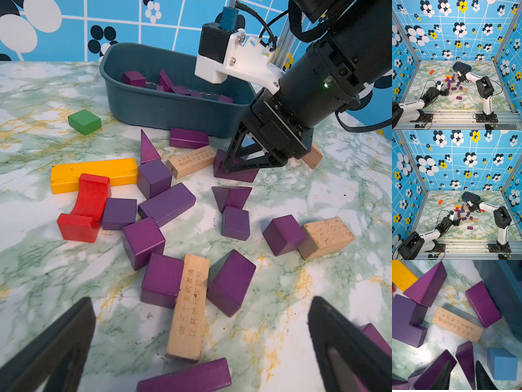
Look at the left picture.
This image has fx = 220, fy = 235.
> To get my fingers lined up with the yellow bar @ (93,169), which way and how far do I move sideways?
Probably 4.7 inches to the left.
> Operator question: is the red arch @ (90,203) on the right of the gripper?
No
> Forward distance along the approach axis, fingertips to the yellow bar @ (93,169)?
Roughly 6.7 inches ahead of the tips.
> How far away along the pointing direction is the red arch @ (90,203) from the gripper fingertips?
5.1 inches forward.
